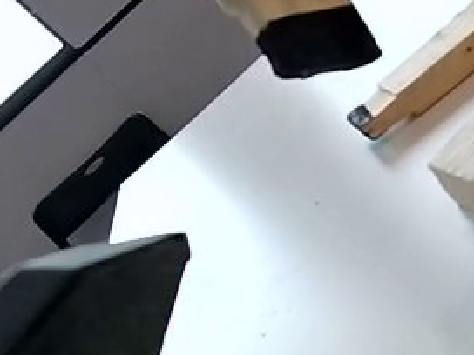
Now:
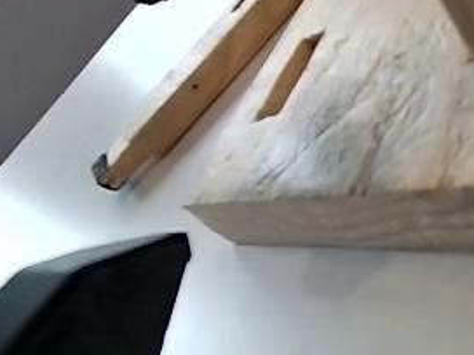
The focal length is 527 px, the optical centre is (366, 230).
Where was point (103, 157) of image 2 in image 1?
[362, 108]
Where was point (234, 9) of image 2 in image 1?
out of view
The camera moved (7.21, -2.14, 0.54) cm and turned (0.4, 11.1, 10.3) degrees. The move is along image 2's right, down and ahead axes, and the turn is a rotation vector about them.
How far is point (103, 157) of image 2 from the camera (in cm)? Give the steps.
Match in image 1: (362, 108)
Lens distortion: small
Corrected for the turn = (362, 108) rotated by (-0.4, -11.1, -10.3) degrees = (237, 121)
Disparity in x = 237 - 103 = 134 px
Pixels from centre = 237 - 366 = -129 px
Depth = (focal length * move right - pixels from centre * move ahead) / disparity = (527 * 7.21 - (-129) * 0.54) / 134 = (3799.67 - (-69.66)) / 134 = 3869.33 / 134 = 28.9 cm
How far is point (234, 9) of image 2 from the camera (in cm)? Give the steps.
Match in image 1: out of view, so can't triangulate
Depth by eye ~ 29.7 cm
